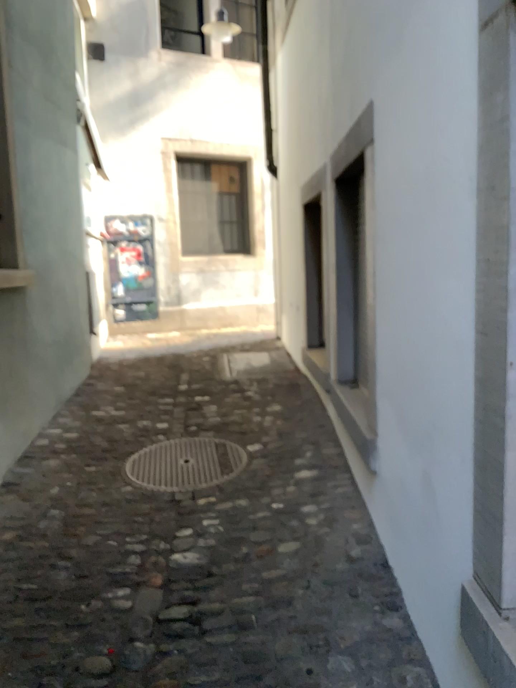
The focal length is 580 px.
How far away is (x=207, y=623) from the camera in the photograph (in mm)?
1901

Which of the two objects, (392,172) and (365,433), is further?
(365,433)

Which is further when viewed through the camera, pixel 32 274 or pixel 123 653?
pixel 32 274

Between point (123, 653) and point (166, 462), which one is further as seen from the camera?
point (166, 462)

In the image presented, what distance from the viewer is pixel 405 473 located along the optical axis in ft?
6.09

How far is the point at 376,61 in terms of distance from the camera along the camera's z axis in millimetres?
2031

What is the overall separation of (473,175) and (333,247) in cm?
224

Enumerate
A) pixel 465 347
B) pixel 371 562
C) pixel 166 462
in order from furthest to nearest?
pixel 166 462 > pixel 371 562 > pixel 465 347

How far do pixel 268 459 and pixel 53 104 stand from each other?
3167 mm

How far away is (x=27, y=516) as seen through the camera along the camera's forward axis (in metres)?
2.66

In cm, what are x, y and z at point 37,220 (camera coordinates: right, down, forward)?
(-150, -83, 392)

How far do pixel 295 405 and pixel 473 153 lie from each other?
3034 mm

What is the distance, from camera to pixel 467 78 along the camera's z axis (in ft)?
3.95

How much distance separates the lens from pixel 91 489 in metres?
2.93

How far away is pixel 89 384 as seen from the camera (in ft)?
15.5

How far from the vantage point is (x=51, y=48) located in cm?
431

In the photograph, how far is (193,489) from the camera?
2912 millimetres

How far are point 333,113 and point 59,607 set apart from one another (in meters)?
2.57

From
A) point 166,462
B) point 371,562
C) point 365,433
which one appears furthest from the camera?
point 166,462

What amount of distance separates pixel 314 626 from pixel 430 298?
3.65 feet

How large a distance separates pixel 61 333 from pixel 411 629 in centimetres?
328

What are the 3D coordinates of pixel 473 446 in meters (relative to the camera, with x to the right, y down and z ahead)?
(0.46, 0.22, 1.24)

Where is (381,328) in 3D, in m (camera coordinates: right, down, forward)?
(0.45, -0.05, 2.12)
